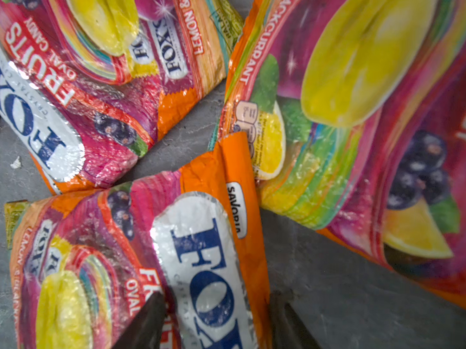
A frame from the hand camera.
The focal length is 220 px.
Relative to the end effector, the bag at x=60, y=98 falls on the left.
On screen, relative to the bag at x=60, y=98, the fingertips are lower.
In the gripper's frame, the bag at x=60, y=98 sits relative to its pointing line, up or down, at 2.9 inches up.
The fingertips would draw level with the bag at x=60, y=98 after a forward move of 2.3 inches.
